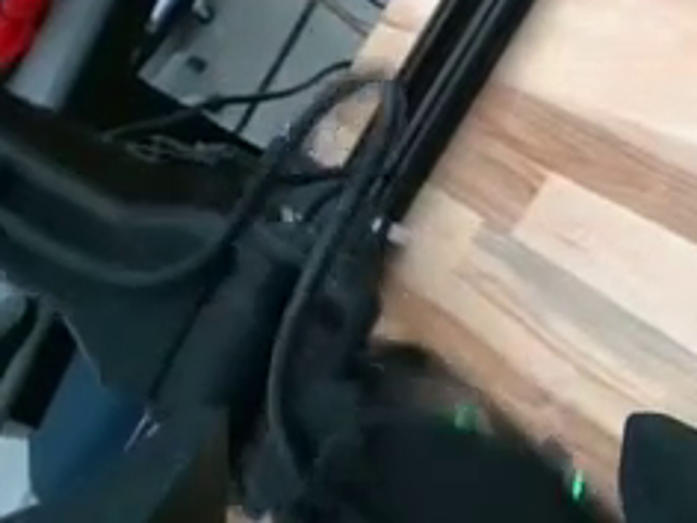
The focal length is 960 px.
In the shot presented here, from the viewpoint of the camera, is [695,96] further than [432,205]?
No

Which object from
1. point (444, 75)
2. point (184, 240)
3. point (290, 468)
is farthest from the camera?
point (444, 75)

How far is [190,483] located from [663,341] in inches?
16.09

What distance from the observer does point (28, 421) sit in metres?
0.99

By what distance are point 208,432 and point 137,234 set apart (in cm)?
22.2

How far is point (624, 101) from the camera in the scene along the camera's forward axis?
0.55 meters

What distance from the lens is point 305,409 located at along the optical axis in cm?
25.6

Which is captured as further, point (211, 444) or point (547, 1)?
point (547, 1)

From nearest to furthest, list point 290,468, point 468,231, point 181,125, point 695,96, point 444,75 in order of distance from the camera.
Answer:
point 290,468, point 695,96, point 468,231, point 444,75, point 181,125

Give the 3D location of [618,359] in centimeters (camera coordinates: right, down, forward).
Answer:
(13.3, 4.8, 47.7)

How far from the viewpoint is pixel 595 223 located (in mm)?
527

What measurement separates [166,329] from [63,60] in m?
0.76

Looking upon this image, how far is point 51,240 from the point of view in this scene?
31.3cm

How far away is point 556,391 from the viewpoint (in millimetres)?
500

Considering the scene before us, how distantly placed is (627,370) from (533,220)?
0.13 metres

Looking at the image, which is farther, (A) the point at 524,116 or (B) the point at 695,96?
(A) the point at 524,116

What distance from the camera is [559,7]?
0.63m

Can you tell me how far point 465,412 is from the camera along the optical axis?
0.787ft

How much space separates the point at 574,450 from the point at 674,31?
0.784ft

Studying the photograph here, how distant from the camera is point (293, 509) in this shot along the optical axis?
24.8cm

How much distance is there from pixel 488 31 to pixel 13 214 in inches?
16.47

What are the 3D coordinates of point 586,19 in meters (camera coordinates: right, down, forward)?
(0.146, -0.149, 0.600)

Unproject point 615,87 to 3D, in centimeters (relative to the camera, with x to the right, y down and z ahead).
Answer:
(15.3, -9.9, 55.7)
